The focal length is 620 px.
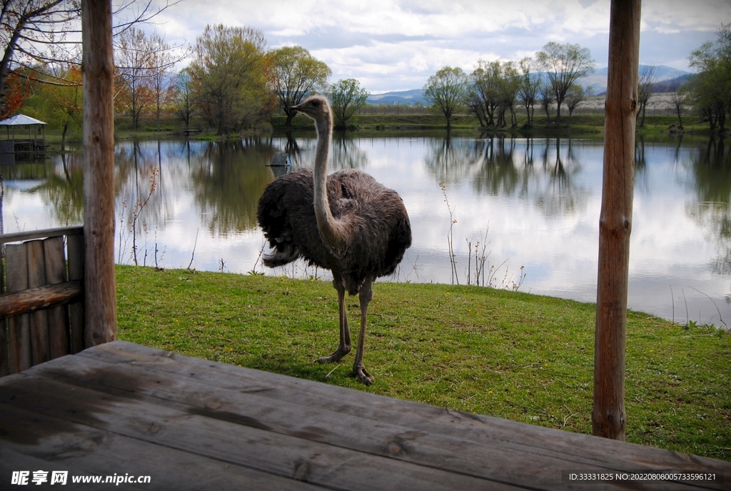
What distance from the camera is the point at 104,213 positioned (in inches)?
179

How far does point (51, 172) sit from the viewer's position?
1189 inches

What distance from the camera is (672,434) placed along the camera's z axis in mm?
5180

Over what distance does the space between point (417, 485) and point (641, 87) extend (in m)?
70.9

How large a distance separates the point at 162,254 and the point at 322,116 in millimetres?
10208

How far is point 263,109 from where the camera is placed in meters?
61.0

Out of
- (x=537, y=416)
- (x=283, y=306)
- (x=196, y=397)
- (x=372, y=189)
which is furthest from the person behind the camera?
(x=283, y=306)

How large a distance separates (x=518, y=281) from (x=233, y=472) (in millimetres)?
12435

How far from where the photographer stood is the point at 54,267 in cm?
437

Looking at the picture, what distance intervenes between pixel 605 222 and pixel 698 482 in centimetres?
174

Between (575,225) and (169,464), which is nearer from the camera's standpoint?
(169,464)

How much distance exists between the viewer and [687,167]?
110ft

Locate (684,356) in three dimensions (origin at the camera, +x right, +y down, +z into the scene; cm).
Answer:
(373, 130, 725)

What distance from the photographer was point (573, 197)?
2542 centimetres

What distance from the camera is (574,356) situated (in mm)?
7168

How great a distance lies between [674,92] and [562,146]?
31657mm

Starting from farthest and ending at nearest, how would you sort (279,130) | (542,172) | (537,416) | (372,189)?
(279,130), (542,172), (372,189), (537,416)

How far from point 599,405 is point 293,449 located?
2.21 meters

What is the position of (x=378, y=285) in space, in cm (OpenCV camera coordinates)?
(23, 69, 1077)

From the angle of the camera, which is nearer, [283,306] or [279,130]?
[283,306]

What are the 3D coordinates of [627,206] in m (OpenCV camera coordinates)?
(1.54, -0.23, 3.65)

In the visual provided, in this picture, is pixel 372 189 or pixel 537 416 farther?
pixel 372 189

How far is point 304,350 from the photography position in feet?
22.7
